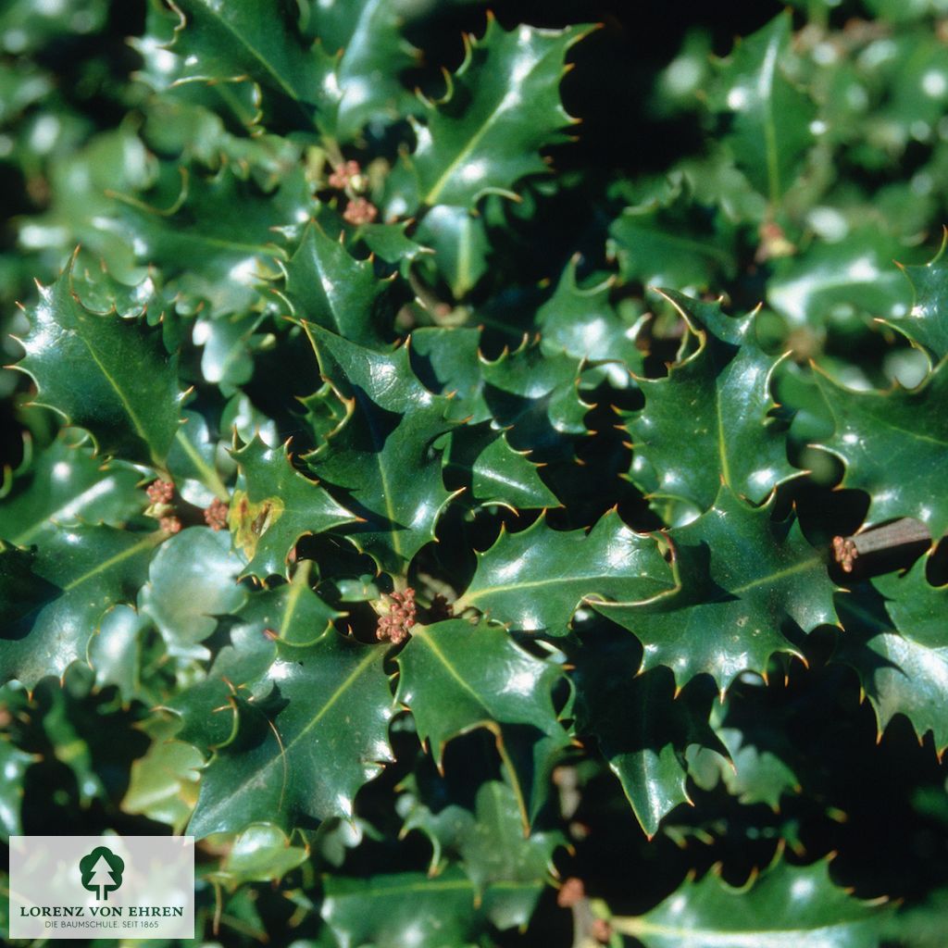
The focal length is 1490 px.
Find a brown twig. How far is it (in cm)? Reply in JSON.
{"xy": [879, 541], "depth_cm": 42.9}
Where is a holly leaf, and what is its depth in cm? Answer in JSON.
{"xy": [729, 594], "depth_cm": 39.0}
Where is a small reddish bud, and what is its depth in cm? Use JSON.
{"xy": [397, 617], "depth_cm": 41.2}
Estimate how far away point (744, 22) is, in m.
0.60
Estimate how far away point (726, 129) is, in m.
0.53
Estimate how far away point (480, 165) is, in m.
0.48
